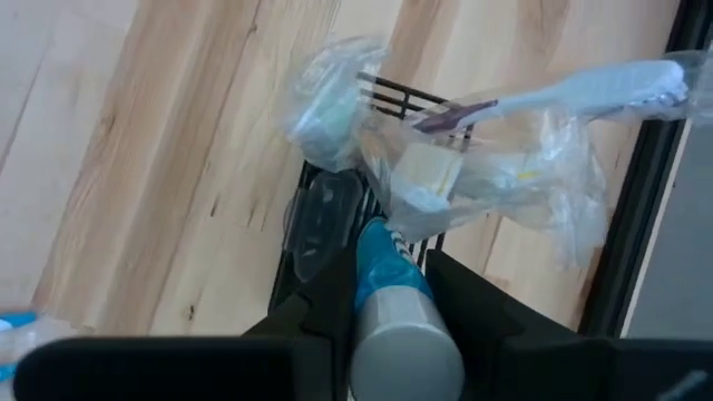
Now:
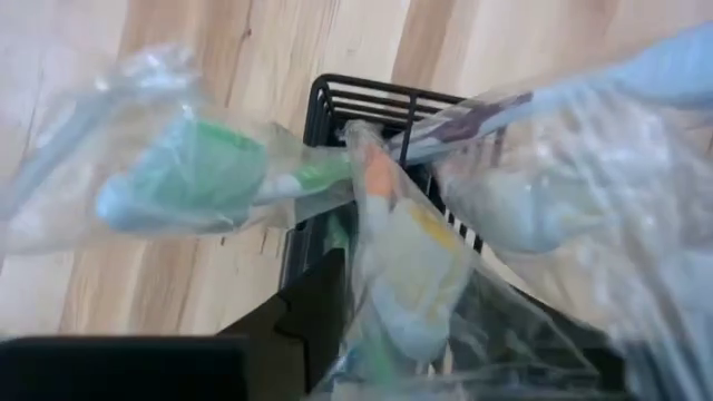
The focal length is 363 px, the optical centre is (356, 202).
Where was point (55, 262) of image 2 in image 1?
[41, 221]
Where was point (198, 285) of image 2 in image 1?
[185, 252]
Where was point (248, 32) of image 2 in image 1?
[255, 28]
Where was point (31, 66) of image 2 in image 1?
[38, 31]
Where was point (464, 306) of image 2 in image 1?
on the gripper
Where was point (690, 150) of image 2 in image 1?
[603, 168]
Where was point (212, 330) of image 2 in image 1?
[194, 295]
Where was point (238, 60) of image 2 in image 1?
[243, 52]
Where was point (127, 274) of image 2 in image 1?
[115, 238]
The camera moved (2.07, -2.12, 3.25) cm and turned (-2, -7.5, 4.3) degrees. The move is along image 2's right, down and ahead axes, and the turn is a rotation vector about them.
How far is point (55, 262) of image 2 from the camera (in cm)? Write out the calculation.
In image 1: (41, 221)
Lens distortion: small
Without the rotation = (41, 221) rotated by (2, 7.5, -4.3) degrees = (118, 227)
Shift in x = 118 − 55 = 63 px
Pixels from centre = 118 − 356 = -238 px
Depth = (focal length × move right − pixels from centre × move ahead) / shift = (363 × 2.07 − (-238) × 3.25) / 63 = (751.41 − (-773.5)) / 63 = 1524.91 / 63 = 24.2 cm
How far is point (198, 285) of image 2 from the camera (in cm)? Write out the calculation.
In image 1: (185, 252)
Lens distortion: small
Without the rotation = (185, 252) rotated by (2, 7.5, -4.3) degrees = (244, 247)
Shift in x = 244 − 198 = 46 px
Pixels from centre = 244 − 356 = -112 px
Depth = (focal length × move right − pixels from centre × move ahead) / shift = (363 × 2.07 − (-112) × 3.25) / 46 = (751.41 − (-364)) / 46 = 1115.41 / 46 = 24.2 cm
